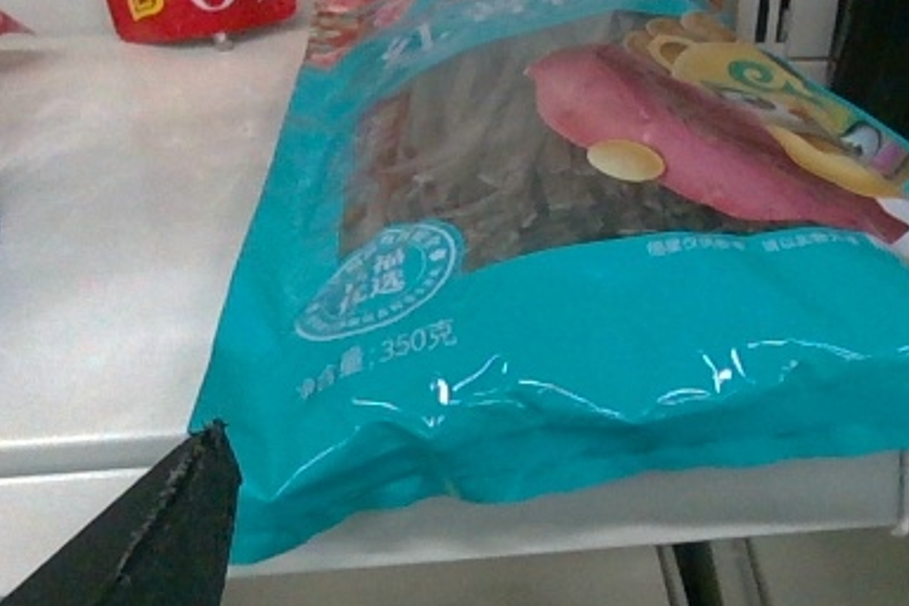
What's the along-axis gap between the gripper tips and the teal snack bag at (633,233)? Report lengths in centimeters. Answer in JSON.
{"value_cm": 12.0}

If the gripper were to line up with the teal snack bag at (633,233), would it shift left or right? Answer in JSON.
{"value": "right"}

